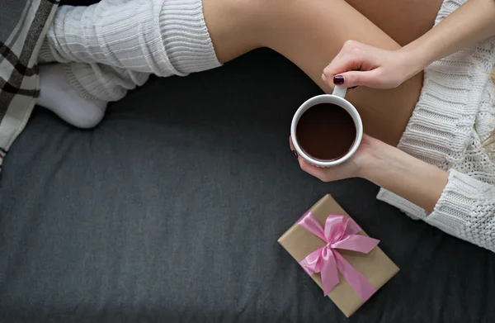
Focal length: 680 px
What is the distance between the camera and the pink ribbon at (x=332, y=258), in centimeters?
Estimated at 102.2 centimeters.

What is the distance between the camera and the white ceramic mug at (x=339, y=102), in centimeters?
Estimated at 84.5 centimeters.

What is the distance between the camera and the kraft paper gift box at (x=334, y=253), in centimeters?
Estimated at 103.1 centimeters.

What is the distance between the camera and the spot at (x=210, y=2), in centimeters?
Estimated at 95.1 centimeters.

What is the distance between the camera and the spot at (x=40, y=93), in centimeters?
Estimated at 106.2 centimeters.

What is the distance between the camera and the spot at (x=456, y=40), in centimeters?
Estimated at 91.2 centimeters.

